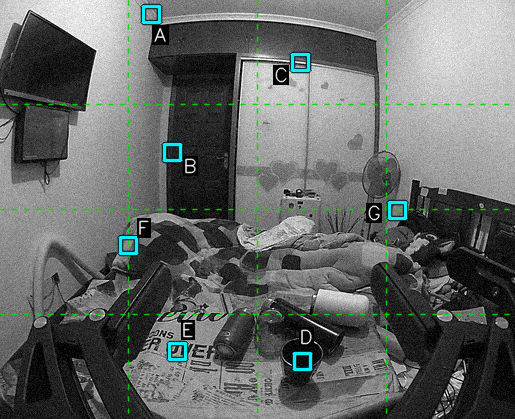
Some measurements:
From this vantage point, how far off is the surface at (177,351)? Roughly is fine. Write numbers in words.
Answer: Four hundred thirty-seven millimetres
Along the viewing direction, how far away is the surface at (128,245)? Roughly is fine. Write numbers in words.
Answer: Nine hundred sixty-four millimetres
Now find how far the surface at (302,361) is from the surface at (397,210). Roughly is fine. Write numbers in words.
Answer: One thousand nine hundred eighty-nine millimetres
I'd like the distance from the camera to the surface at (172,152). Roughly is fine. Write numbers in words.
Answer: Two thousand eight hundred eighty-three millimetres
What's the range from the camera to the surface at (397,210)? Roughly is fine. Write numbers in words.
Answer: One thousand nine hundred thirty-five millimetres
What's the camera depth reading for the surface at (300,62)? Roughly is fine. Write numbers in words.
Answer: Two thousand seventy-five millimetres
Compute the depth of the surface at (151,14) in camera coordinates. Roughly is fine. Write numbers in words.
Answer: One thousand seven hundred five millimetres
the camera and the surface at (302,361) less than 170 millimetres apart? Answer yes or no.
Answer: No
